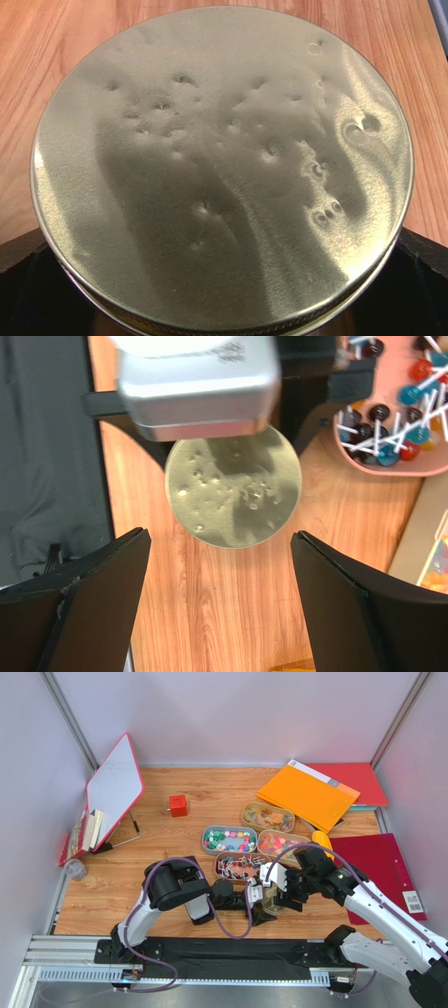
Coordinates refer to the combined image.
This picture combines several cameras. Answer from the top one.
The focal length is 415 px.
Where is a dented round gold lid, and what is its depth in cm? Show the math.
Location: (223, 161)
Edge pixels: (32, 153), (408, 203)
Apparent size = √((408 − 32)² + (203 − 153)²) = 379 px
True size ≈ 7.5 cm
Distance = focal length × true size ÷ apparent size = 415 × 7.5 ÷ 379 = 8.2 cm
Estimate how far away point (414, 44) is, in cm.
20.2
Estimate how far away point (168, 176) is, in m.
0.08
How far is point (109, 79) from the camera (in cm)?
9.4
